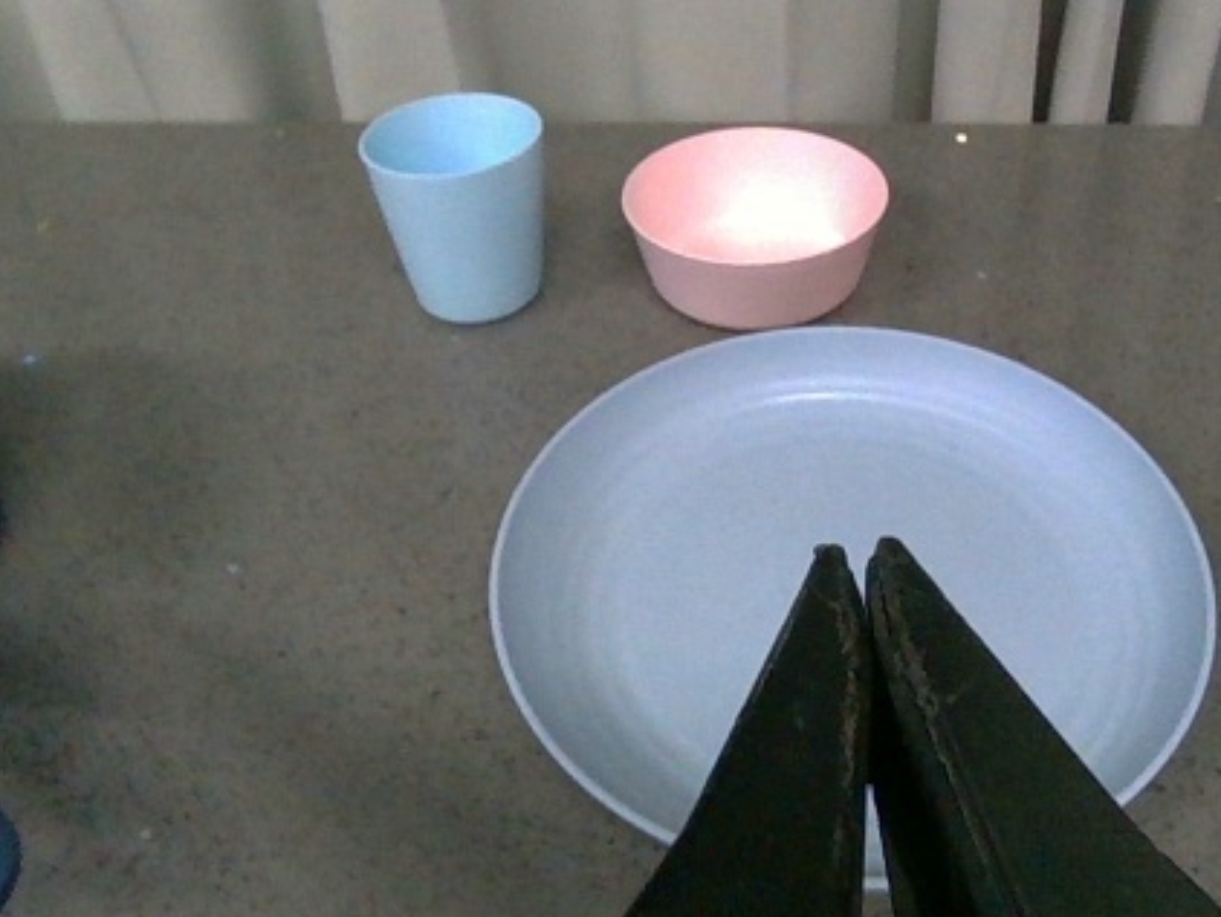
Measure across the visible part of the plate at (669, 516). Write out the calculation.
Real span: about 22.2 cm
Edges: (489, 606), (1201, 543)
Span in pixels = sqrt((1201 - 489)^2 + (606 - 543)^2) = 715 px
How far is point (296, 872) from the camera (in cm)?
30.9
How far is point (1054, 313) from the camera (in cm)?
52.2
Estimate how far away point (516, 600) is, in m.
0.355
